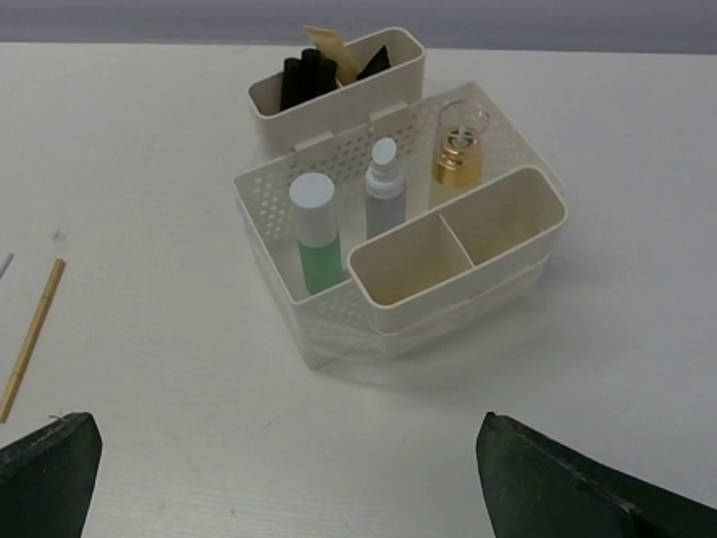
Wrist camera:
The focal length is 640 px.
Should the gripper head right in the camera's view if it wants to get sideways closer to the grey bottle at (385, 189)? yes
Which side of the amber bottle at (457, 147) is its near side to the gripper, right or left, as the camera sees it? left
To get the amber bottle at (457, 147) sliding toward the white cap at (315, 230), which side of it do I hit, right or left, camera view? right
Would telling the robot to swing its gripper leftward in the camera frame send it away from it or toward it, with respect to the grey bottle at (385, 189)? away from it
